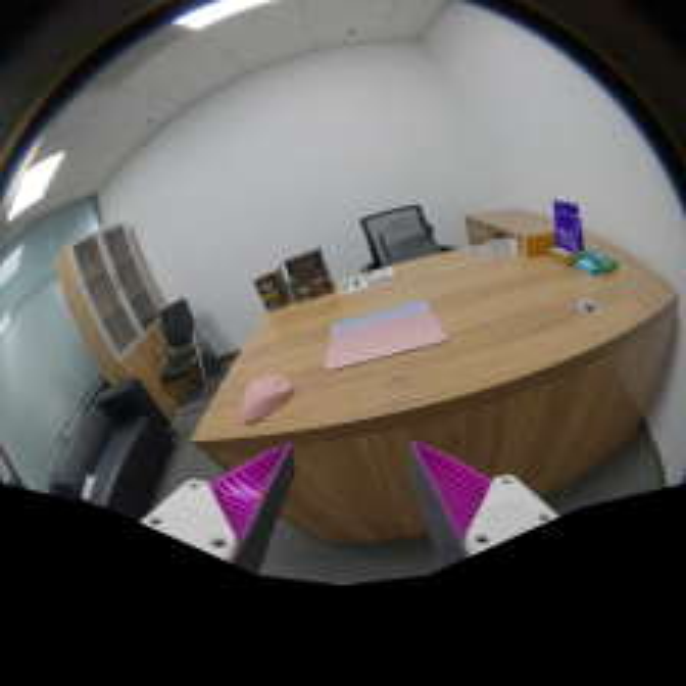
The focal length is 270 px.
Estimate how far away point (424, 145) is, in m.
1.587
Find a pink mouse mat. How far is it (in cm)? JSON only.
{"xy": [387, 338], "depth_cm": 58.8}
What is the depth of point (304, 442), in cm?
45.1
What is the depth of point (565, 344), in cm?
36.7
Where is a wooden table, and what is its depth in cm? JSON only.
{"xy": [460, 353], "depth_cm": 46.5}
